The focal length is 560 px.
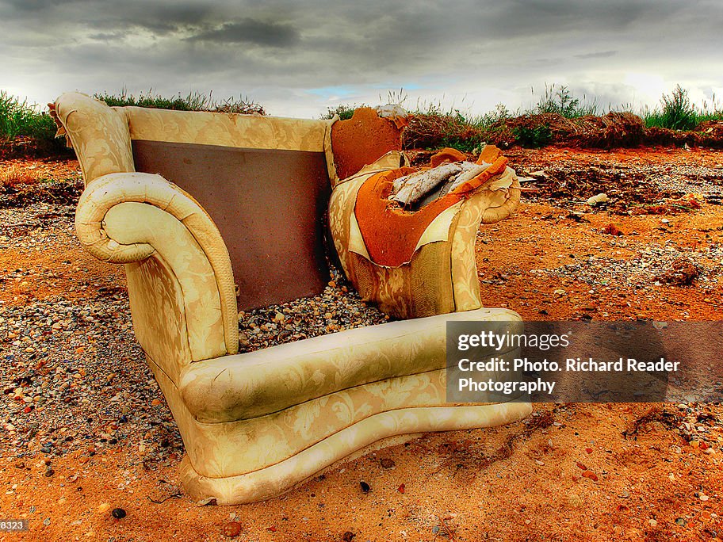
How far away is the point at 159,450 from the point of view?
2.07m

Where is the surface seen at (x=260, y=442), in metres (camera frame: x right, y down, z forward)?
(-0.32, 0.54, 1.77)

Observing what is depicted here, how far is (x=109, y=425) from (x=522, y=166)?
5.50 m

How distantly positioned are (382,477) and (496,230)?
9.82ft

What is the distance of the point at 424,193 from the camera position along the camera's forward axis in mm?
2285

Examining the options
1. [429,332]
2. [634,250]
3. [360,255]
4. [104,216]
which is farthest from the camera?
[634,250]

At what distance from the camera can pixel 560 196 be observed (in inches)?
210

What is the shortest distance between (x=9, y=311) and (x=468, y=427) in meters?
2.27

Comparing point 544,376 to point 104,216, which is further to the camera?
point 544,376

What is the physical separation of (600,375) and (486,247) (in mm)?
1758

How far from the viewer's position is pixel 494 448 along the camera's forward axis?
6.87 ft

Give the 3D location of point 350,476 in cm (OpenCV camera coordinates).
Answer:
(-4, 72, 196)

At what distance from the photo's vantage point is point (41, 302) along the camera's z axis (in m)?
2.90

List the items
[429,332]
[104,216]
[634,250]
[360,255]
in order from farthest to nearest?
[634,250], [360,255], [429,332], [104,216]

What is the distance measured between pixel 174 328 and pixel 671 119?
367 inches

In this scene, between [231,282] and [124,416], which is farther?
[124,416]

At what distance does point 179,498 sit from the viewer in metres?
1.84

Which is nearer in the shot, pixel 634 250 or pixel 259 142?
pixel 259 142

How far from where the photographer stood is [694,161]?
22.9ft

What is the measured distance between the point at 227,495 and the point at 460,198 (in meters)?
1.30

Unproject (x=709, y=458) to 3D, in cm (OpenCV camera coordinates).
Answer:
(125, 67, 200)

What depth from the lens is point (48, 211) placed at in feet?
14.7

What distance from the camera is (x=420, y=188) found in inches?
90.0
